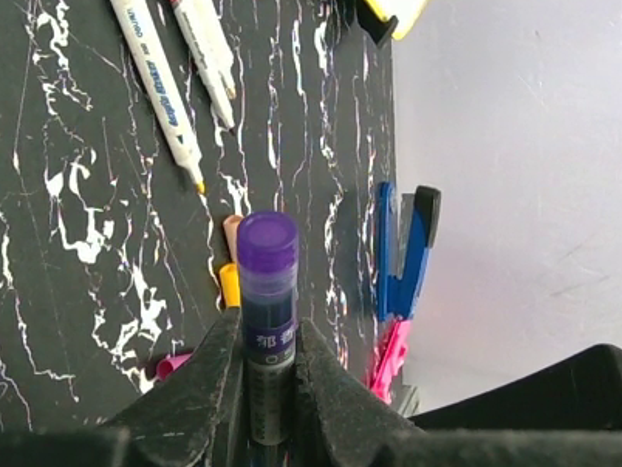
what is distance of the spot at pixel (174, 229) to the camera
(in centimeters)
Close to 29.5 cm.
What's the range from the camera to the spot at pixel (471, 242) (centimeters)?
The depth is 75.1 cm.
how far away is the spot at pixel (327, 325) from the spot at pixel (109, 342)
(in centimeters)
Straight line: 27.6 cm.
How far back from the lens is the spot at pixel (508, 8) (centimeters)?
Somewhere near 69.0 cm.
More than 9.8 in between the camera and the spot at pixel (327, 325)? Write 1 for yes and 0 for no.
1
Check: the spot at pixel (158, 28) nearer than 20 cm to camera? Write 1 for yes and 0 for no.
0
